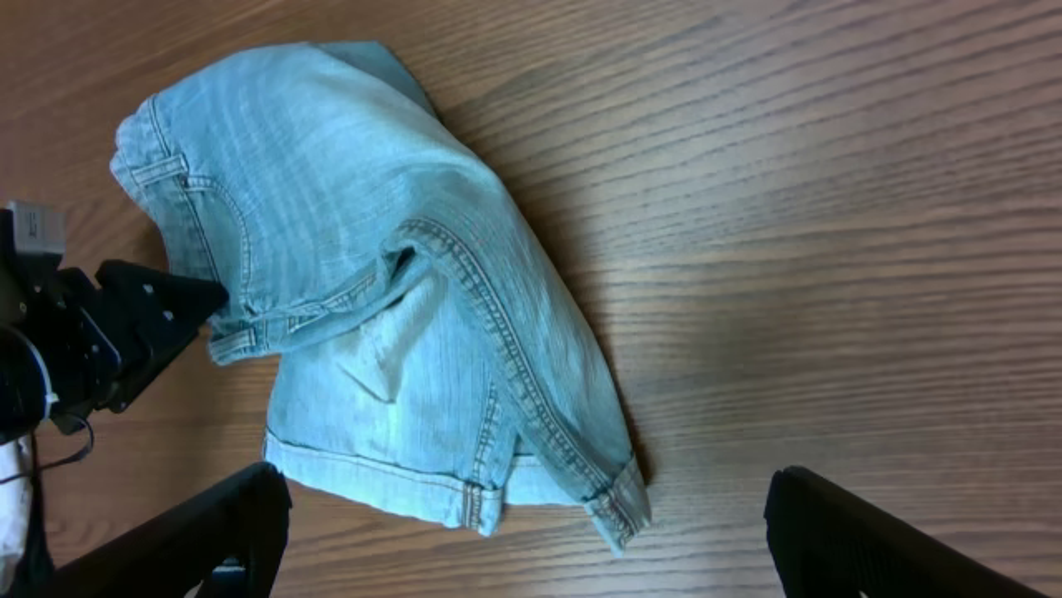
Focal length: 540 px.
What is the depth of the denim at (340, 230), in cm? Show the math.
Actual size ≈ 34.3 cm
Opposite edges: (246, 52), (497, 526)
Size in the image = sqrt((497 - 246)^2 + (526 - 52)^2) = 536 px
Distance = focal length * actual size / size in the image = 540 * 34.3 / 536 = 34.6 cm
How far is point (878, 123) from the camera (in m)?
0.27
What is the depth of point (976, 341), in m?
0.27
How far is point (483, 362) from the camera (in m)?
0.34
